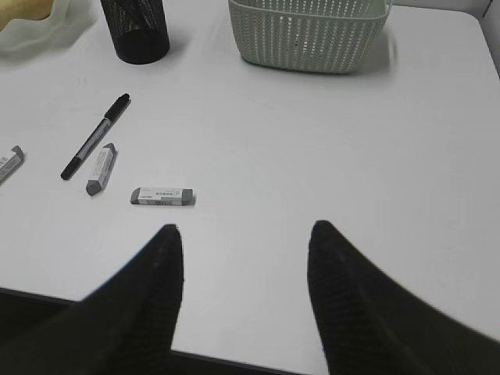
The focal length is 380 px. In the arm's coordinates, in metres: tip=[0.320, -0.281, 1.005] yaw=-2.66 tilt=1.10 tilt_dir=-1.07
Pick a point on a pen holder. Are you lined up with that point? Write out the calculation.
Pen holder: at (136, 21)
Spot straight below the gripper: below the image
Gap right in the image ≈ -0.137 m
Gap up in the image ≈ 0.396 m
Image right, in the arm's axes = (cos(yaw), sin(yaw)) = (cos(-2.66), sin(-2.66)) = (-0.886, -0.463)
Image up, in the arm's axes = (-sin(yaw), cos(yaw)) = (0.463, -0.886)
Move = gap right × image right + gap up × image up = -0.137 × (-0.886, -0.463) + 0.396 × (0.463, -0.886) = (0.305, -0.287) m
Goal = tip + move = (0.320, -0.281) + (0.305, -0.287) = (0.625, -0.568) m
Length of the move = √(0.305² + (-0.287)²) = 0.419 m
Lined up (within 0.02 m)? 0.419 ≥ 0.02, so no
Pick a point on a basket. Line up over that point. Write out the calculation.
Basket: at (309, 35)
Spot straight below the gripper: below the image
Gap right in the image ≈ 0.074 m
Gap up in the image ≈ 0.353 m
Image right, in the arm's axes = (cos(yaw), sin(yaw)) = (cos(-2.66), sin(-2.66)) = (-0.886, -0.463)
Image up, in the arm's axes = (-sin(yaw), cos(yaw)) = (0.463, -0.886)
Move = gap right × image right + gap up × image up = 0.074 × (-0.886, -0.463) + 0.353 × (0.463, -0.886) = (0.098, -0.347) m
Goal = tip + move = (0.320, -0.281) + (0.098, -0.347) = (0.418, -0.628) m
Length of the move = √(0.098² + (-0.347)²) = 0.361 m
Lined up before the move (within 0.02 m)? 0.361 ≥ 0.02, so no
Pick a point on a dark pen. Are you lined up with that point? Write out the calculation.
Dark pen: at (120, 105)
Spot straight below the gripper: below the image
Gap right in the image ≈ -0.154 m
Gap up in the image ≈ 0.301 m
Image right, in the arm's axes = (cos(yaw), sin(yaw)) = (cos(-2.66), sin(-2.66)) = (-0.886, -0.463)
Image up, in the arm's axes = (-sin(yaw), cos(yaw)) = (0.463, -0.886)
Move = gap right × image right + gap up × image up = -0.154 × (-0.886, -0.463) + 0.301 × (0.463, -0.886) = (0.276, -0.195) m
Goal = tip + move = (0.320, -0.281) + (0.276, -0.195) = (0.596, -0.476) m
Length of the move = √(0.276² + (-0.195)²) = 0.338 m
Lined up (within 0.02 m)? 0.338 ≥ 0.02, so no
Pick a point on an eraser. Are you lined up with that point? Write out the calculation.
Eraser: at (143, 195)
Spot straight below the gripper: below the image
Gap right in the image ≈ -0.110 m
Gap up in the image ≈ 0.170 m
Image right, in the arm's axes = (cos(yaw), sin(yaw)) = (cos(-2.66), sin(-2.66)) = (-0.886, -0.463)
Image up, in the arm's axes = (-sin(yaw), cos(yaw)) = (0.463, -0.886)
Move = gap right × image right + gap up × image up = -0.110 × (-0.886, -0.463) + 0.170 × (0.463, -0.886) = (0.176, -0.100) m
Goal = tip + move = (0.320, -0.281) + (0.176, -0.100) = (0.496, -0.381) m
Length of the move = √(0.176² + (-0.100)²) = 0.202 m
Lined up (within 0.02 m)? 0.202 ≥ 0.02, so no
